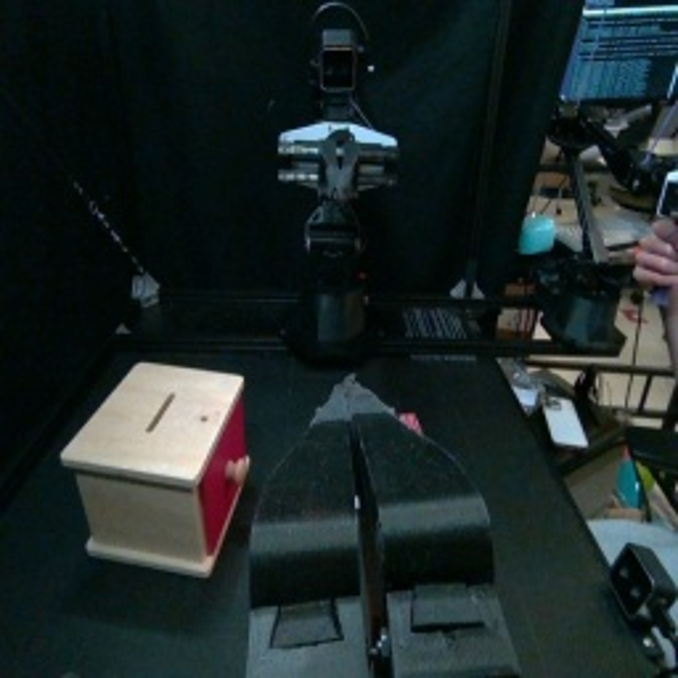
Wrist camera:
Question: Is the spot at [141, 504] further away from the camera than the spot at [178, 282]?
Answer: no

